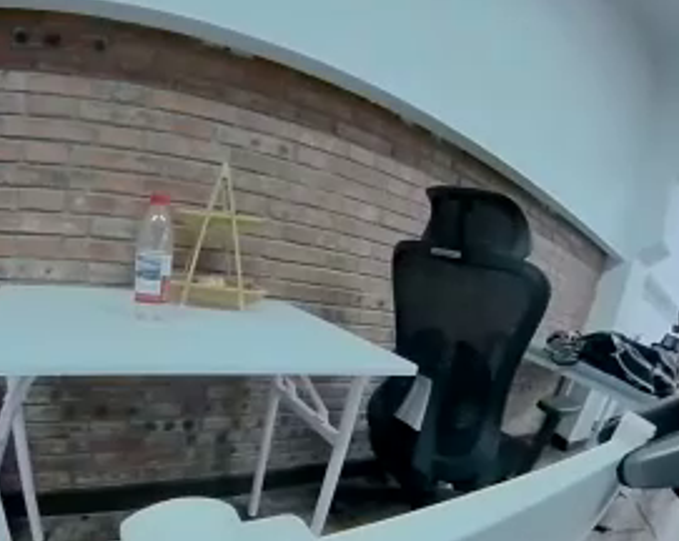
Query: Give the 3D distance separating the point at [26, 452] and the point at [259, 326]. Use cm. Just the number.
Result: 69.5
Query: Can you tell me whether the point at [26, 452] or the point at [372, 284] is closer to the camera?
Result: point at [26, 452]
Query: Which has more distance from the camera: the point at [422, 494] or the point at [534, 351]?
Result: point at [534, 351]
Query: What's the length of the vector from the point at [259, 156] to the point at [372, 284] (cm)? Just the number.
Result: 59.2
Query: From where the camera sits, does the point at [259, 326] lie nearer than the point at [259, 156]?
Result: yep
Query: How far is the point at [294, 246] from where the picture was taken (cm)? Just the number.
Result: 121.1
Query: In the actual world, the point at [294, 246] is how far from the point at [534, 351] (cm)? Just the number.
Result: 125.5
